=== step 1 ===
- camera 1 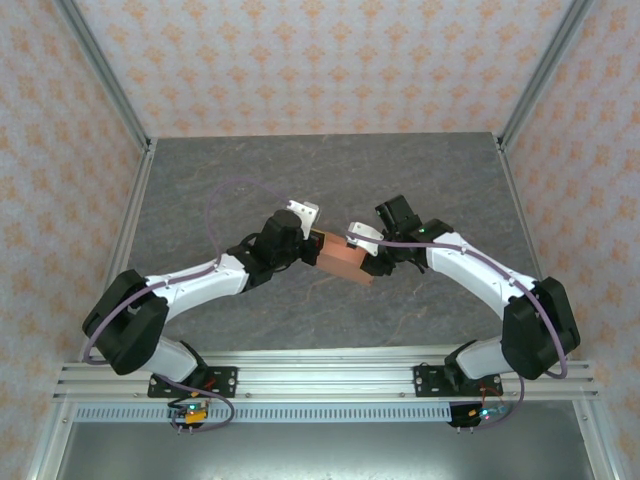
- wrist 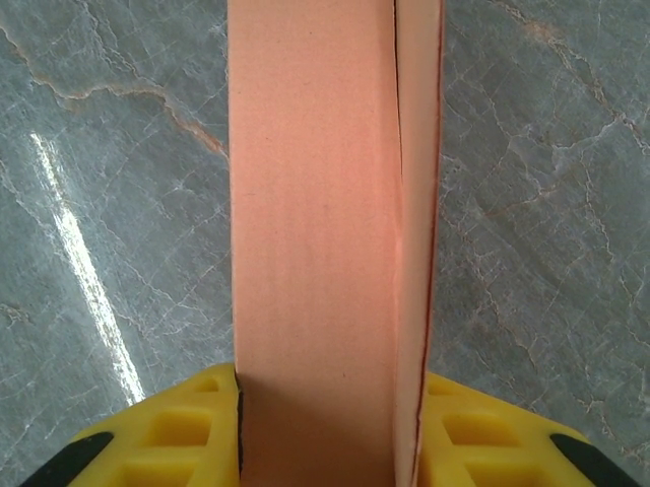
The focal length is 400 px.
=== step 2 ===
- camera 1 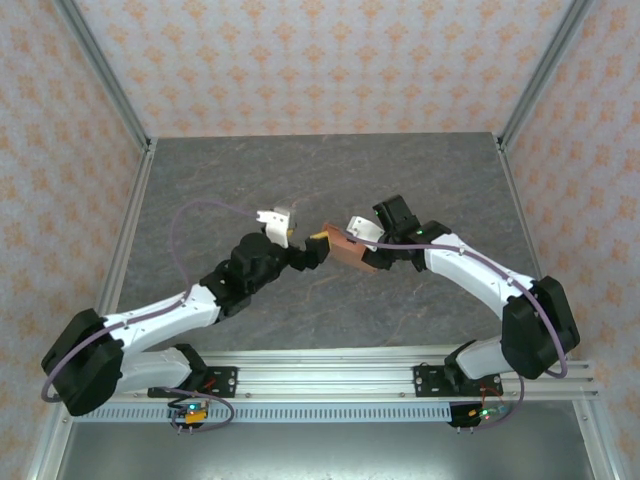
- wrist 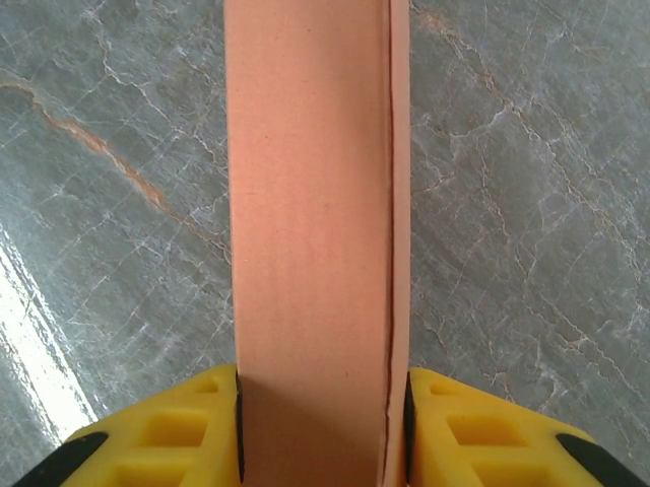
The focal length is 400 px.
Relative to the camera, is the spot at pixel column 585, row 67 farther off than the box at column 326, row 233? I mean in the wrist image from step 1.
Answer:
yep
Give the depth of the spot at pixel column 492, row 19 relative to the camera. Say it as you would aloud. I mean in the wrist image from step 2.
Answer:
nine inches
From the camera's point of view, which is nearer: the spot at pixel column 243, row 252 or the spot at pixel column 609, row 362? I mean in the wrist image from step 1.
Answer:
the spot at pixel column 243, row 252
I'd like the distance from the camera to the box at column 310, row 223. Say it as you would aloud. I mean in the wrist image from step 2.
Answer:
three inches
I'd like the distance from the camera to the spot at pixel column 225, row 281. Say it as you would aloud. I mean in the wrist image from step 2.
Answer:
seven inches
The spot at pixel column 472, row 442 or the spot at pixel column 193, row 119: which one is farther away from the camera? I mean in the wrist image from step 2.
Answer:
the spot at pixel column 193, row 119
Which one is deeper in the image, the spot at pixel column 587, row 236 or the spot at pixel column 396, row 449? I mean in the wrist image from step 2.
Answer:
the spot at pixel column 587, row 236
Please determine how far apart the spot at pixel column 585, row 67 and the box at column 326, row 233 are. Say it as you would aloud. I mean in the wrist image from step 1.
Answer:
eight inches
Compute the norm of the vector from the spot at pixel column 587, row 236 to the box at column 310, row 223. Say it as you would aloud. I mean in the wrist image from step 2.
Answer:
eight inches
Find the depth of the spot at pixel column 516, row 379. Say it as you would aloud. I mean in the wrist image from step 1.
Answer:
eight inches
